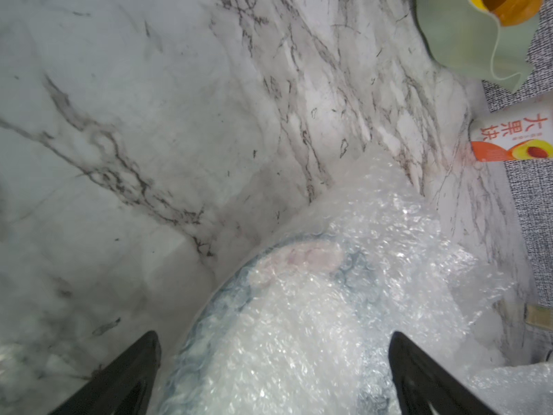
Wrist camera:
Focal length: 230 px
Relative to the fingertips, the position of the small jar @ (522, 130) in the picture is higher.
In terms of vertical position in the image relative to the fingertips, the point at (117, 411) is further down.
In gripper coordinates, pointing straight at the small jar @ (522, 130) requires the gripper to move up.
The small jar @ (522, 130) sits 40 cm from the gripper's fingertips.
